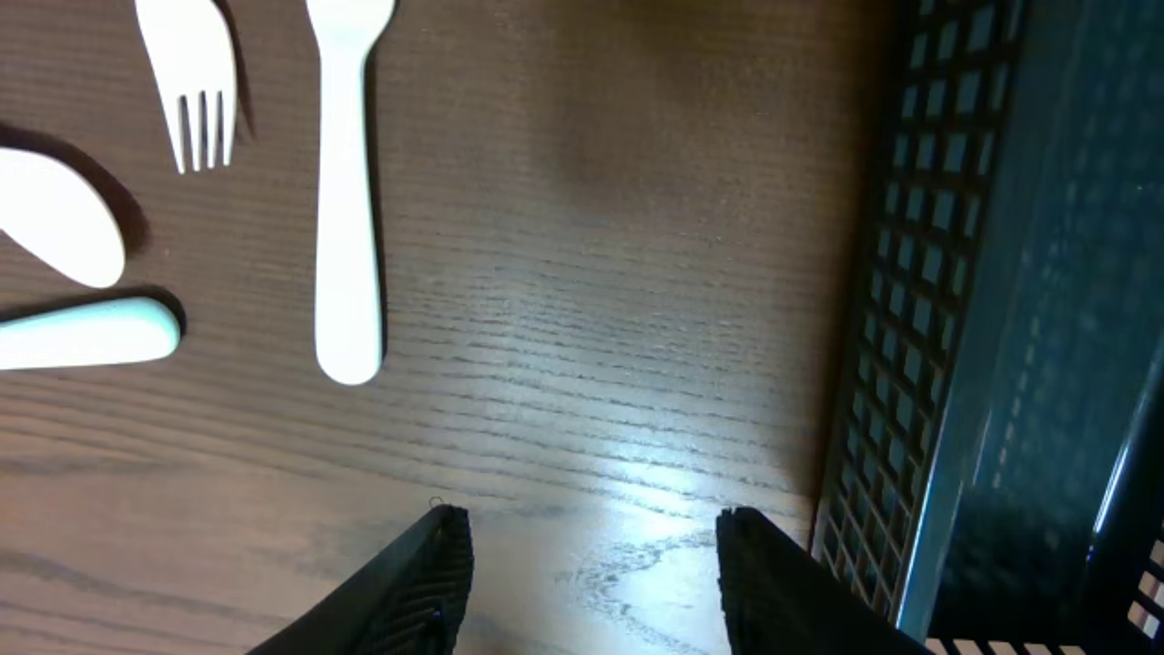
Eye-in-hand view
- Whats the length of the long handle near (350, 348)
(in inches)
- 4.0in
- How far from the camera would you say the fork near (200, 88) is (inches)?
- 7.0in
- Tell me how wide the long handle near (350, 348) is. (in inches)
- 0.7in
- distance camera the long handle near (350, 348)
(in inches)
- 7.8in
